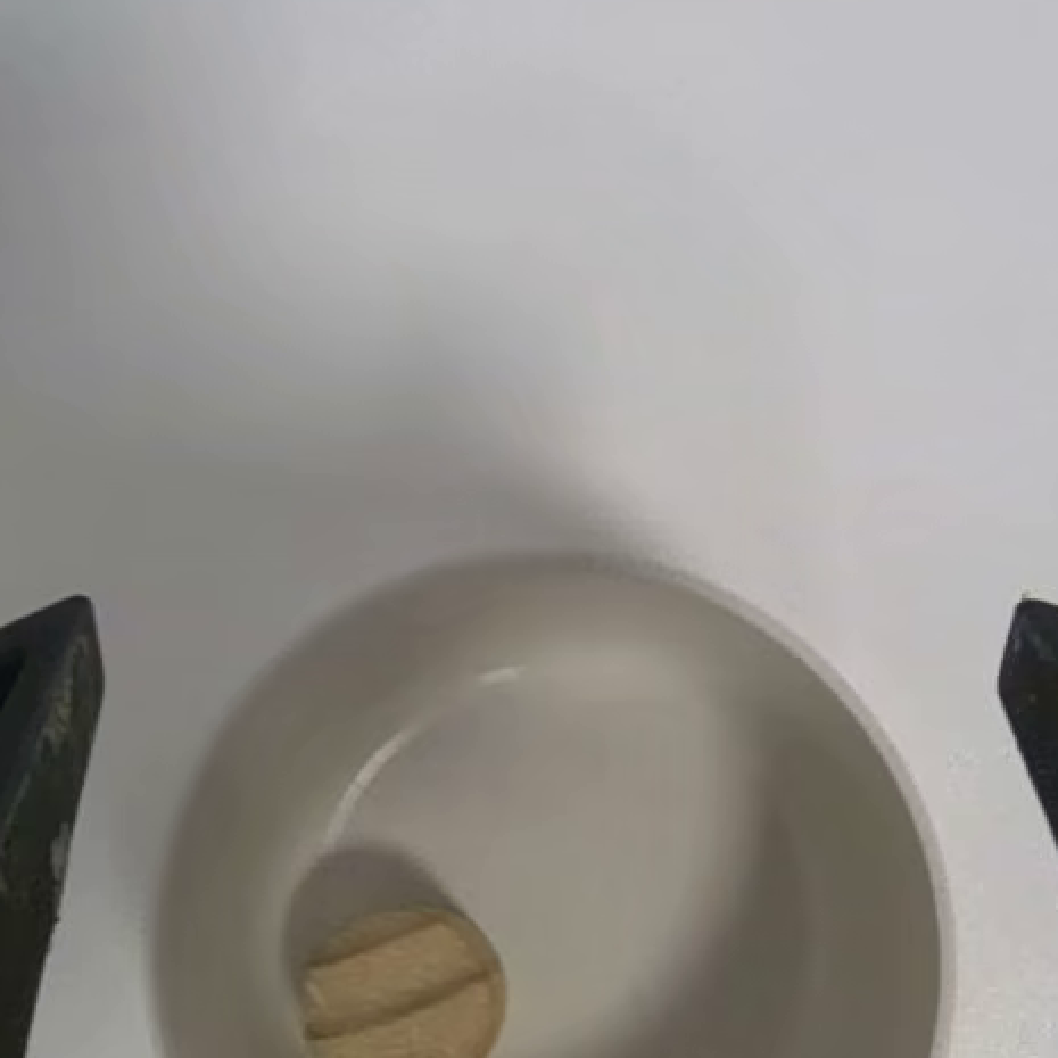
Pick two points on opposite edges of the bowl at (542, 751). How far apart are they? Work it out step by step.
Physical size ≈ 11.4 cm
Opposite edges: (155, 955), (940, 955)
Apparent size = 940 − 155 = 785 px
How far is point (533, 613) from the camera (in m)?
0.245
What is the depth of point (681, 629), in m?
0.238
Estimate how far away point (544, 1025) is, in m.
0.258
